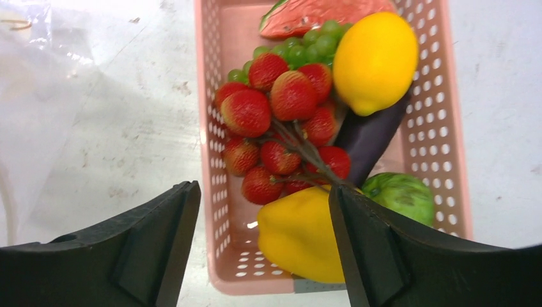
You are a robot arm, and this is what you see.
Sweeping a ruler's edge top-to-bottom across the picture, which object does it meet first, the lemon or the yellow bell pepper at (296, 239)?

The lemon

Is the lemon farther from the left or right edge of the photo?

Left

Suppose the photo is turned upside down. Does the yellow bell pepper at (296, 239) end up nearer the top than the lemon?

Yes

